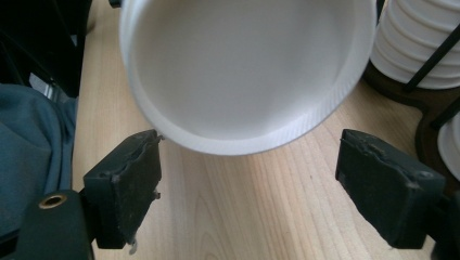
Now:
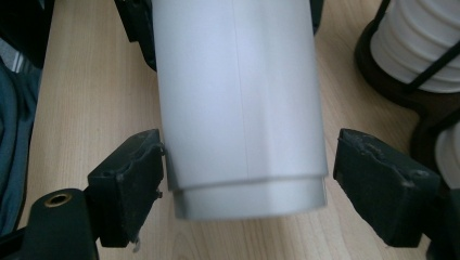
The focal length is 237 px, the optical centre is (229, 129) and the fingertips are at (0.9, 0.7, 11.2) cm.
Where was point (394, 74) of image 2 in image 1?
[392, 75]
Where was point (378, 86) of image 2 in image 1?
[379, 88]
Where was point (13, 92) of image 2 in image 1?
[57, 119]
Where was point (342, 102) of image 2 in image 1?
[346, 105]
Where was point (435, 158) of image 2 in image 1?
[438, 149]
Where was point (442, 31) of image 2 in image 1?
[428, 34]
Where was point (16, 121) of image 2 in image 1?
[61, 144]
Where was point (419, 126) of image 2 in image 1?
[421, 121]
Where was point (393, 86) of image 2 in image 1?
[393, 86]
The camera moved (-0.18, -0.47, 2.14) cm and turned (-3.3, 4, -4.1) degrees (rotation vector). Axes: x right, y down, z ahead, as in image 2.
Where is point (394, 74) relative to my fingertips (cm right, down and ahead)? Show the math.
Same point in image 1: (392, 75)
Lens distortion: small
With the camera's turn undone = (392, 75) rotated by (3.3, -4, 4.1) degrees = (374, 74)
Disparity in x = 374 − 394 = -20 px
Pixels from centre = 374 − 229 = 145 px
Depth = (focal length × move right − pixels from centre × move ahead) ÷ disparity = (237 × (-0.18) − 145 × 2.14) ÷ (-20) = (-42.66 − 310.3) ÷ (-20) = -352.96 ÷ (-20) = 17.6 cm
Right of the camera ≈ 12.4 cm
Down from the camera ≈ -4.2 cm
From the fingertips = (right, down, depth) − fingertips = (12.4, -4.2, 17.6) − (0.9, 0.7, 11.2) = (11.5, -4.9, 6.4) cm
Would closing now pinch that exact spot? no
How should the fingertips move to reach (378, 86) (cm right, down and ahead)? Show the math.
Same point in image 1: (379, 88)
Lens distortion: small
With the camera's turn undone = (379, 88) rotated by (3.3, -4, 4.1) degrees = (361, 86)
Disparity in x = 361 − 378 = -17 px
Pixels from centre = 361 − 229 = 132 px
Depth = (focal length × move right − pixels from centre × move ahead) ÷ disparity = (237 × (-0.18) − 132 × 2.14) ÷ (-17) = (-42.66 − 282.48) ÷ (-17) = -325.14 ÷ (-17) = 19.1 cm
Right of the camera ≈ 12.1 cm
Down from the camera ≈ -3.6 cm
From the fingertips = (right, down, depth) − fingertips = (12.1, -3.6, 19.1) − (0.9, 0.7, 11.2) = (11.2, -4.3, 7.9) cm
Would closing now pinch that exact spot? no
